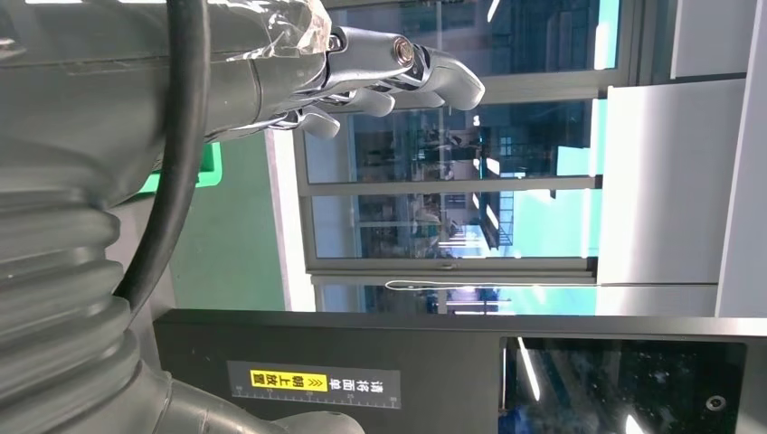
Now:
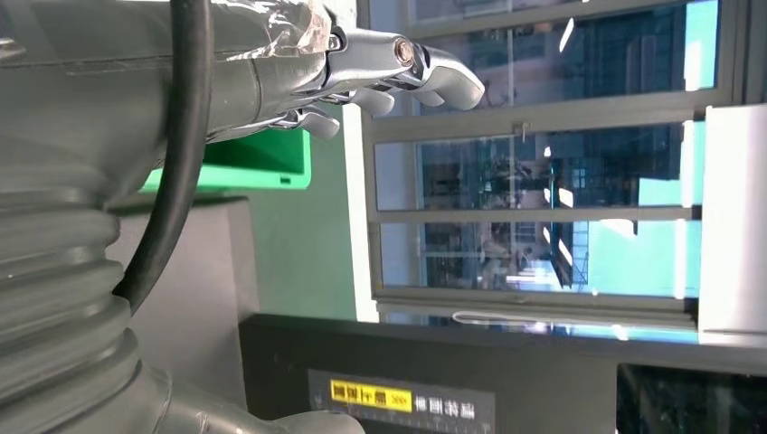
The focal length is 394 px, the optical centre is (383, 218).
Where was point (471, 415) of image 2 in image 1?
[380, 390]
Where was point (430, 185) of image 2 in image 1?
[363, 155]
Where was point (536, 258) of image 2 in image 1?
[466, 223]
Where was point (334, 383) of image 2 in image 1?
[253, 372]
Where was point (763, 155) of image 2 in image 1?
[651, 131]
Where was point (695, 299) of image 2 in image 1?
[596, 258]
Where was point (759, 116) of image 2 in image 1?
[650, 96]
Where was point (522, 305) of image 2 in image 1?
[450, 271]
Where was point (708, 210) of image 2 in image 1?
[607, 181]
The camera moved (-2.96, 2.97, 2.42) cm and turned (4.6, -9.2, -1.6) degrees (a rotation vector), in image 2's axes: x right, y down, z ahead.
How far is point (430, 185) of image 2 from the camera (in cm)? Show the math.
Match in image 1: (363, 155)
Lens distortion: small
Corrected for the turn = (363, 155) rotated by (-4.6, 9.2, 1.6) degrees = (428, 187)
Shift in x = 428 - 430 = -2 px, too small to triangulate
Depth by eye ≈ 263.0 cm
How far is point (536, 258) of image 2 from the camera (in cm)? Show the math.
Match in image 1: (466, 223)
Lens distortion: small
Corrected for the turn = (466, 223) rotated by (-4.6, 9.2, 1.6) degrees = (535, 259)
Shift in x = 535 - 536 = -1 px, too small to triangulate
Depth by eye ≈ 241.3 cm
